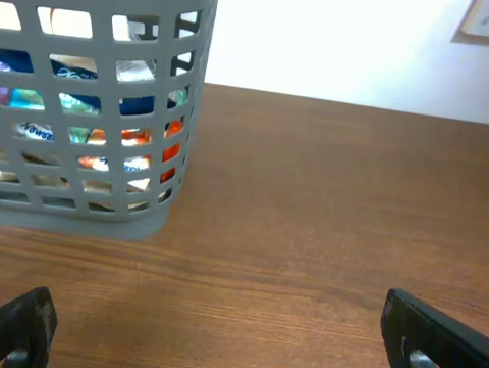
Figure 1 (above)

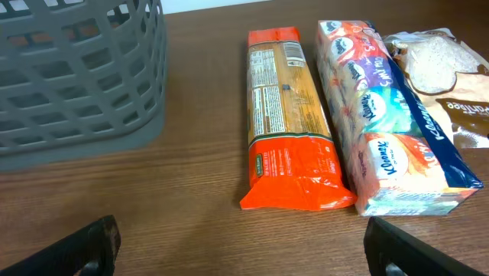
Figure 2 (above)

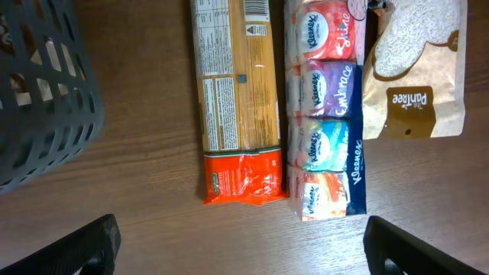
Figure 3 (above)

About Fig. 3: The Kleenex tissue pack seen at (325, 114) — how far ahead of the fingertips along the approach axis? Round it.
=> About 6 inches.
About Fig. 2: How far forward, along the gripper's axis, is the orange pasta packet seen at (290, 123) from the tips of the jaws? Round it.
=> 7 inches forward.
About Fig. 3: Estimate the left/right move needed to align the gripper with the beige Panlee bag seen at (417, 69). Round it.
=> 8 inches to the right.
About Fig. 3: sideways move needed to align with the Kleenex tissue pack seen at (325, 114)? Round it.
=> Best guess: 3 inches to the right.
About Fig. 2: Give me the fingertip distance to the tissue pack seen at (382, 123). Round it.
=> 7 inches from the fingertips.
